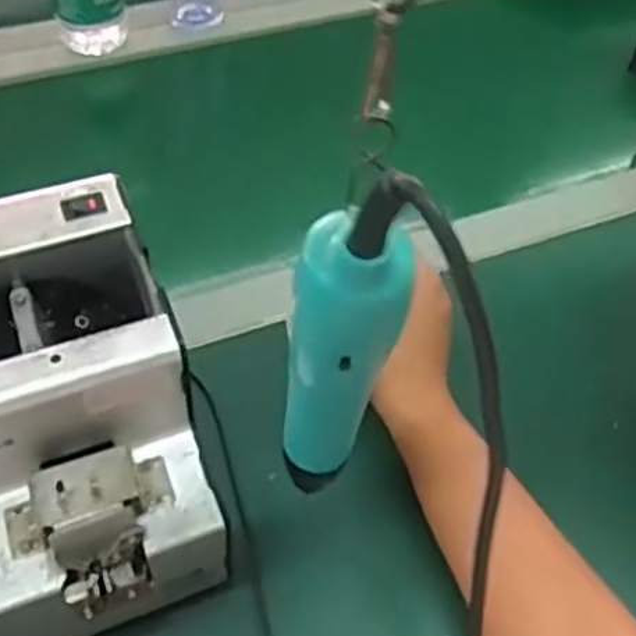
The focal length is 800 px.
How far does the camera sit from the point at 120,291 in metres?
0.44

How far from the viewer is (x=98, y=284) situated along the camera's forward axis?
0.43 meters

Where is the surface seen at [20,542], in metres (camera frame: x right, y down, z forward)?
(-0.135, 0.101, 0.369)

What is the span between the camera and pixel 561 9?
90.5cm

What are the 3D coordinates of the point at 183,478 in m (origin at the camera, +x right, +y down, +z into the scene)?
(-0.065, 0.077, 0.391)

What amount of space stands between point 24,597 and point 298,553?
15.6cm

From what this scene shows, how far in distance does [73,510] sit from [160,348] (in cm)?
7.8

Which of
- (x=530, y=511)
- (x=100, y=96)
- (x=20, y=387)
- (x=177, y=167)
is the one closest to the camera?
(x=20, y=387)

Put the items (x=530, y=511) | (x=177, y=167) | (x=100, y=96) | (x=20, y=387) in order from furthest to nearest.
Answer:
(x=177, y=167), (x=100, y=96), (x=530, y=511), (x=20, y=387)

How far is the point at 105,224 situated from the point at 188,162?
1.641ft

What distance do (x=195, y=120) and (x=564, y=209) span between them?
40.8 centimetres

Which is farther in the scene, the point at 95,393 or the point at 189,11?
the point at 189,11

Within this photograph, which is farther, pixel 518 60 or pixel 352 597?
pixel 518 60

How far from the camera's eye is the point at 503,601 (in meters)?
0.40

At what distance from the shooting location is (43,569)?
363mm

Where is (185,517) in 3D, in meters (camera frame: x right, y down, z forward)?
(-0.062, 0.093, 0.381)

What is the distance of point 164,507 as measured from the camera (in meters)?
0.38

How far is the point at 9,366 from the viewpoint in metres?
0.35

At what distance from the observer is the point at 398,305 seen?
26.0 centimetres

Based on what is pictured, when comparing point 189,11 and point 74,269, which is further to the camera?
point 189,11

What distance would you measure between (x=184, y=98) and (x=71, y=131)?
0.12 metres

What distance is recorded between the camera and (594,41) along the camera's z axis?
3.046 ft

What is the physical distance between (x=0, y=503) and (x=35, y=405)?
0.06m
